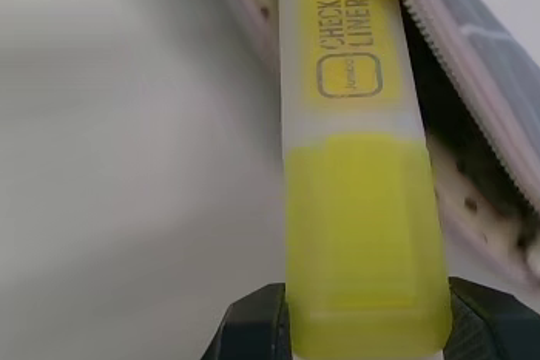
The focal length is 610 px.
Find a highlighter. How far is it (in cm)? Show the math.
Pixel: (349, 163)
Edge pixels: (282, 135), (422, 126)
Span in pixels = √((422 - 282)² + (135 - 126)²) = 140 px
Actual span ≈ 2.5 cm
Distance = focal length · actual span / span in pixels = 610 · 2.5 / 140 = 10.9 cm
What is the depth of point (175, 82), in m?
0.18
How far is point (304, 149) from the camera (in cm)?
10.3
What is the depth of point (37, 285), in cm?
13.2
